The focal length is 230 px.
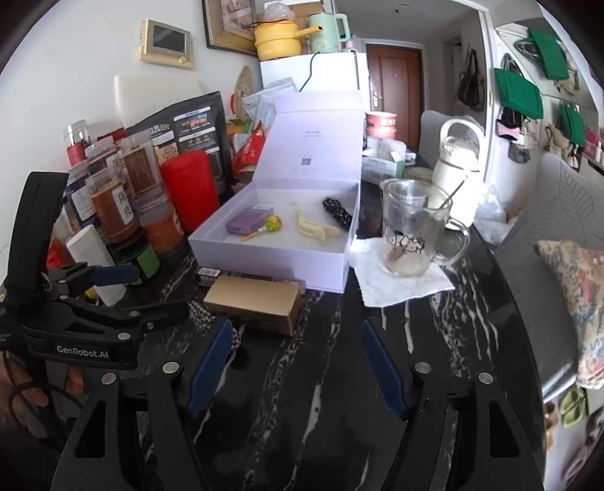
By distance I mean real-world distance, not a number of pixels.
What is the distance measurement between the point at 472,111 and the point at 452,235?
7.386 feet

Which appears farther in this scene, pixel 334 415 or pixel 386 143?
pixel 386 143

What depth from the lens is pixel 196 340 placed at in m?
0.243

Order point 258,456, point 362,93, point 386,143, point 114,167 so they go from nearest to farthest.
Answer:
point 258,456 < point 114,167 < point 362,93 < point 386,143

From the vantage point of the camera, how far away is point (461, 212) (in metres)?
0.326

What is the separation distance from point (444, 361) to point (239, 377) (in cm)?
21.0

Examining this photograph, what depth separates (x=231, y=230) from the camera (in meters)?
0.398

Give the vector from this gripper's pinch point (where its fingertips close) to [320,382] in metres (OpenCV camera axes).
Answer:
(0.021, 0.081, 0.067)

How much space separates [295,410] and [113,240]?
1.171 ft

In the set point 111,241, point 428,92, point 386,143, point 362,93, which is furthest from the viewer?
point 428,92

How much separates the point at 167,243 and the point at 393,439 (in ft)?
1.413

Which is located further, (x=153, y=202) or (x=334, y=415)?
(x=153, y=202)

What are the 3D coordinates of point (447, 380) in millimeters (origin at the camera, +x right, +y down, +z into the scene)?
(58, 47, 66)

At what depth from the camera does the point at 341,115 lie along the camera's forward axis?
46.8 cm

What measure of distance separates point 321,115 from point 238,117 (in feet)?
1.084

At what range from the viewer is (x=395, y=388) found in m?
0.070

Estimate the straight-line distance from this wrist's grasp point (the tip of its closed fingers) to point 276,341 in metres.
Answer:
0.123

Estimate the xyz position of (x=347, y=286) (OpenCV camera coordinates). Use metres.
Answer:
(0.063, 0.037, 0.289)

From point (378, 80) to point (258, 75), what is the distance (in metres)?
2.993

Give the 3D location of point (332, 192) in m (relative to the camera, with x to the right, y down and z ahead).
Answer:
(0.069, -0.126, 0.435)

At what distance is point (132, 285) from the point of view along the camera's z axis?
0.332m

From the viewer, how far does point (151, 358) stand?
0.729 feet

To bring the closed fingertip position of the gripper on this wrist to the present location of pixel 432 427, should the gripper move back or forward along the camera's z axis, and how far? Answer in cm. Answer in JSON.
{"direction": "back", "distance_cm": 8.4}

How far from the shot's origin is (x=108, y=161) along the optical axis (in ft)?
0.884

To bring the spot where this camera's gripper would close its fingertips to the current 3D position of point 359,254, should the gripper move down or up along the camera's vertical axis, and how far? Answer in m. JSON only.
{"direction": "up", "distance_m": 0.041}

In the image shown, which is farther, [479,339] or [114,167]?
[114,167]

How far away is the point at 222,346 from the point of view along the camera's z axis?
99 mm
